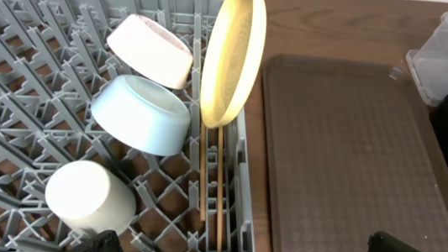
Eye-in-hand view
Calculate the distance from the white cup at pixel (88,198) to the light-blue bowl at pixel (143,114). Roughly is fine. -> 0.10m
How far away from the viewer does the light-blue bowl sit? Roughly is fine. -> 0.29m
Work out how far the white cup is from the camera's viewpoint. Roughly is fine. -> 0.26m
